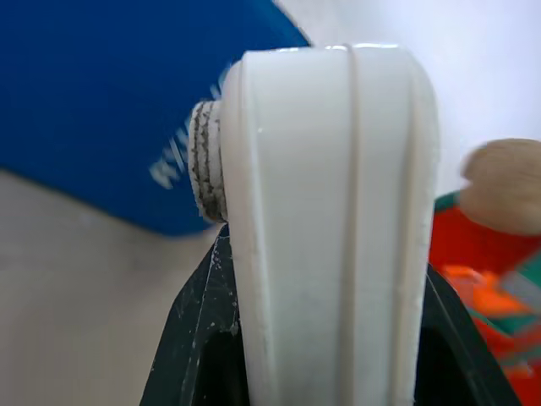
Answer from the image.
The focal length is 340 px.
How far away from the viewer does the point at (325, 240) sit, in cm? About 5.7 centimetres from the camera.
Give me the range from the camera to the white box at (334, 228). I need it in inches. Roughly 2.3 inches from the viewpoint.
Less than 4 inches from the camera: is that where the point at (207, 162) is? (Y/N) Y
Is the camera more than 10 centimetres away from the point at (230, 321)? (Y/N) N
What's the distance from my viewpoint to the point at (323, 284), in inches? About 2.2 inches from the camera.
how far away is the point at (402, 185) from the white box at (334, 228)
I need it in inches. Roughly 0.6 inches in a straight line.
